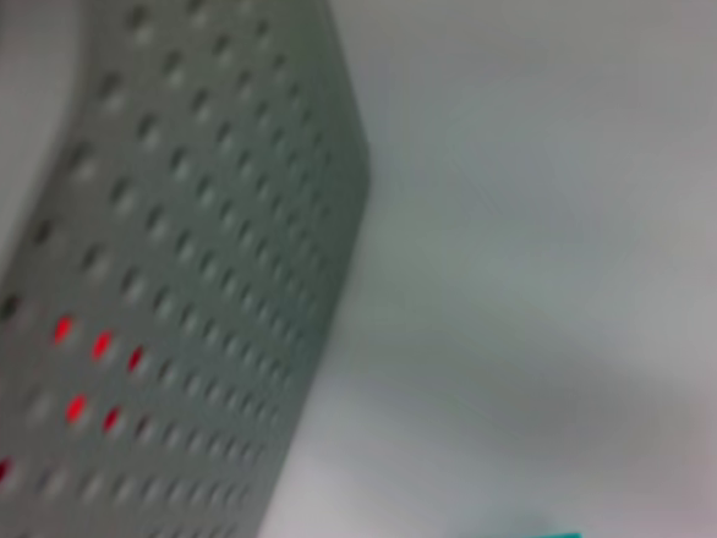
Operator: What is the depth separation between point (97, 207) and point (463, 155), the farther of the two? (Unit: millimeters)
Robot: Around 136 mm
